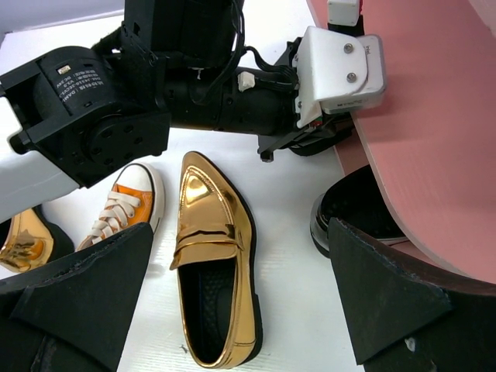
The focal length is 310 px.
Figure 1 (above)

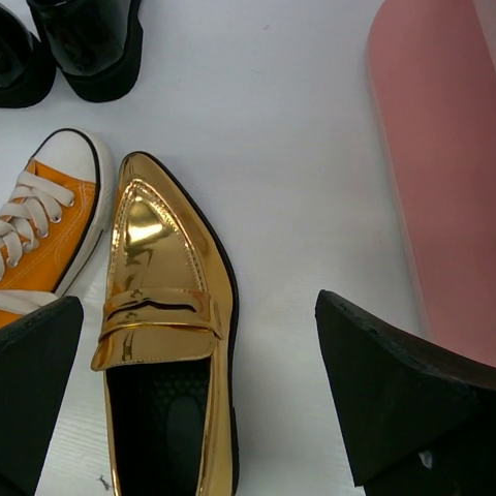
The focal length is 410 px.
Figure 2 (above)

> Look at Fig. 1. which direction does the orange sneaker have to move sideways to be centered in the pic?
right
